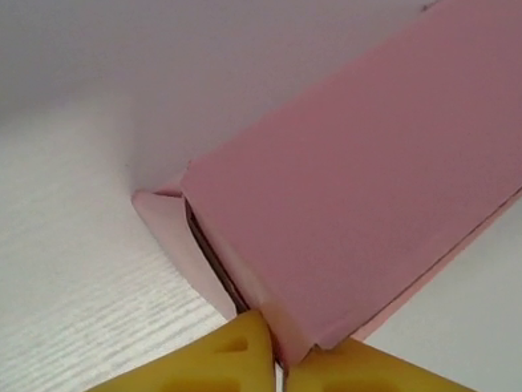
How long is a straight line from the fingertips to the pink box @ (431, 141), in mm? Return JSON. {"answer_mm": 44}
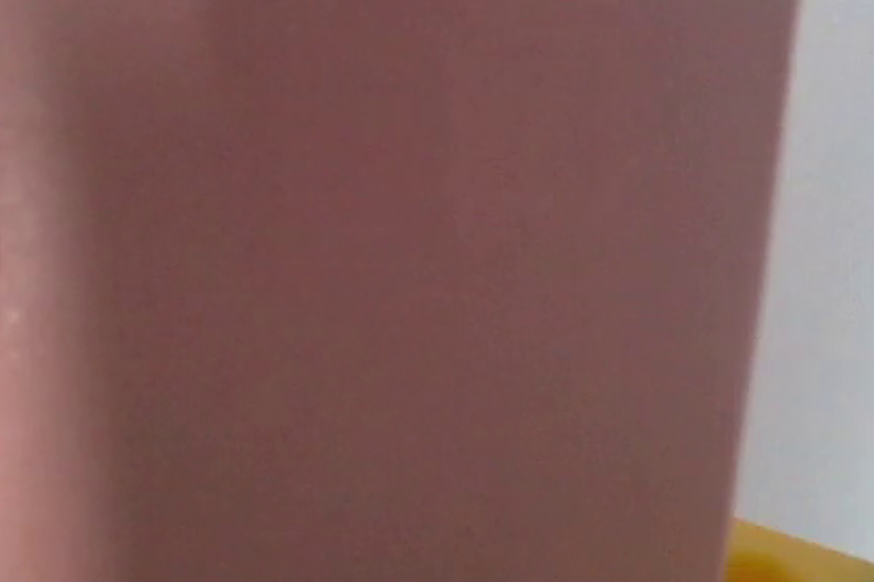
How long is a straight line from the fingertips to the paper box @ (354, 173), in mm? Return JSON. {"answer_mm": 60}
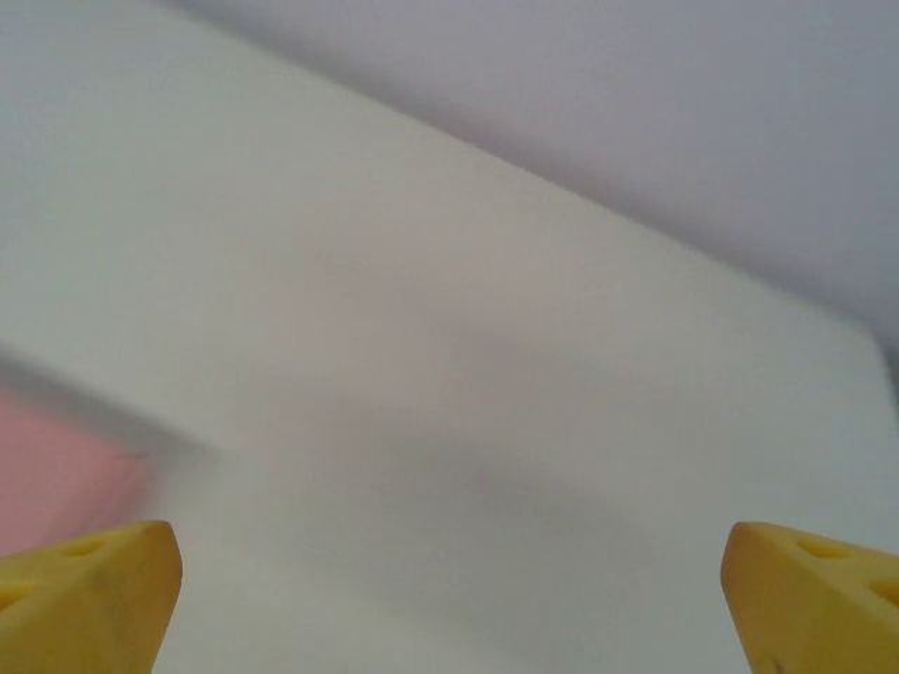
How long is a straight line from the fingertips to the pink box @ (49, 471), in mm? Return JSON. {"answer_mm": 229}
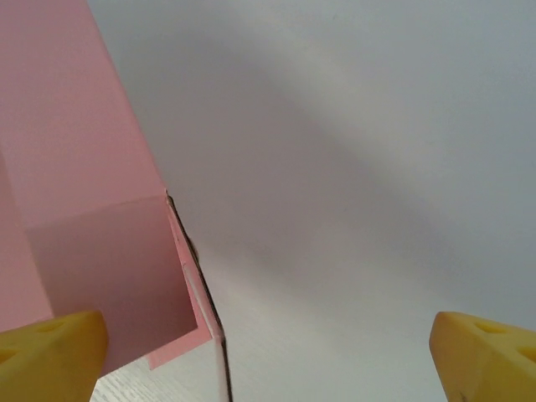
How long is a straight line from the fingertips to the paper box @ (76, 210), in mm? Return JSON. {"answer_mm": 66}
